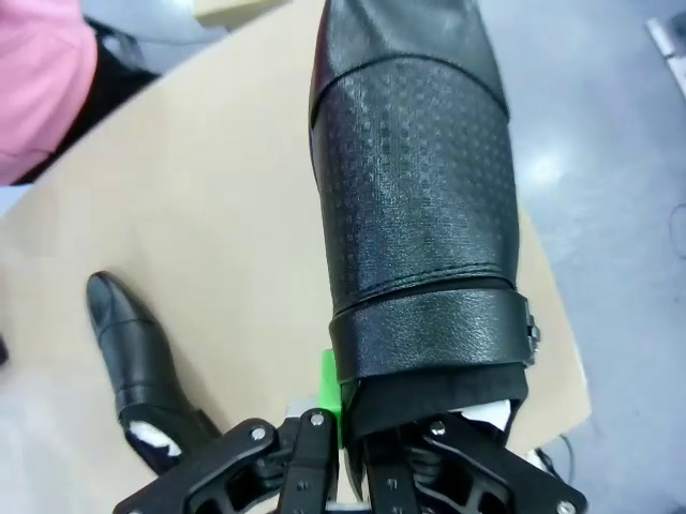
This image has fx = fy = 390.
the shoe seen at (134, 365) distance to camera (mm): 352
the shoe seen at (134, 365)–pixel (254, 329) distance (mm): 136
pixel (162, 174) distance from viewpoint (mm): 396
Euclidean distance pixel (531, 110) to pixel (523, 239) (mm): 1092
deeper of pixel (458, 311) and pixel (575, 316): pixel (575, 316)
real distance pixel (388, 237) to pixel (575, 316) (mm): 1417
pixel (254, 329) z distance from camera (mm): 404
